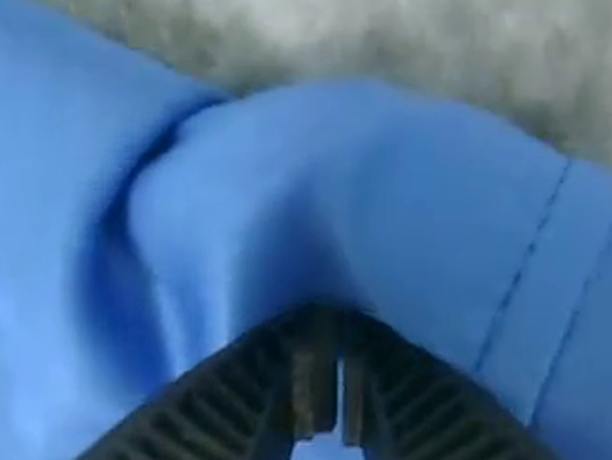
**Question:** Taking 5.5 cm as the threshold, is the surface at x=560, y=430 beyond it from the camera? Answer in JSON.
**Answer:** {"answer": true}

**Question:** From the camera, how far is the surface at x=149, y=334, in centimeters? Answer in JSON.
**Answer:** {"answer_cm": 14.3}

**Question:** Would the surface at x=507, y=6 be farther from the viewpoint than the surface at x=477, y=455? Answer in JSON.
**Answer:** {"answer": true}

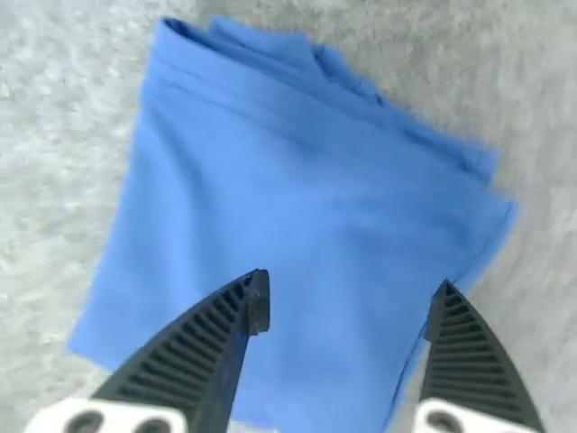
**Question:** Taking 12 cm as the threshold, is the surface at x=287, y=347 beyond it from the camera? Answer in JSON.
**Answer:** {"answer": true}

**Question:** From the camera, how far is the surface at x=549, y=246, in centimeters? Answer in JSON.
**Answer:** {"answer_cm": 19.1}

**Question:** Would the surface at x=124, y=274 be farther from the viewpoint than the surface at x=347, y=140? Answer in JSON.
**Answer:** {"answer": true}

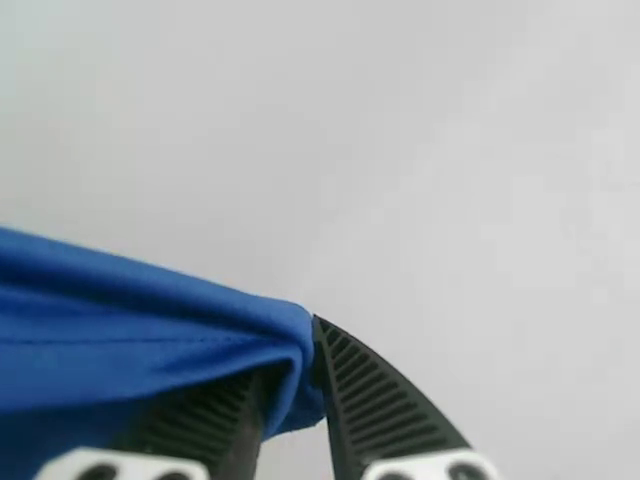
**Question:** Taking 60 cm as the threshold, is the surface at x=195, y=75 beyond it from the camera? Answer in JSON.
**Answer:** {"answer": false}

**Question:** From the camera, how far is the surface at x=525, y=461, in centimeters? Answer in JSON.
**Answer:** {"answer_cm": 48.1}

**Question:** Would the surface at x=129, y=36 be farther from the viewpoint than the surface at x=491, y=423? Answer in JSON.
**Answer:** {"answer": false}

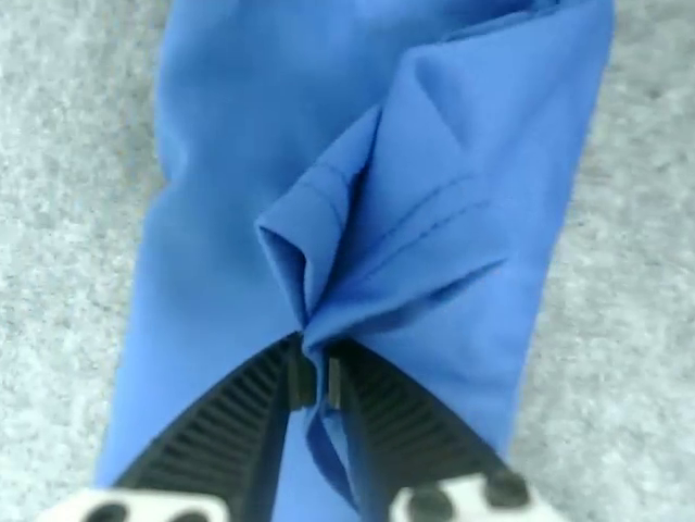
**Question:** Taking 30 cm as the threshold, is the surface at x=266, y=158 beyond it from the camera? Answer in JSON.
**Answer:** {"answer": false}

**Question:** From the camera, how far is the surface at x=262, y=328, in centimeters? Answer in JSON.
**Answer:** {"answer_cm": 15.7}

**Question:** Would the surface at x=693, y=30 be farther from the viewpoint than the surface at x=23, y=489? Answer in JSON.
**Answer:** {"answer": false}

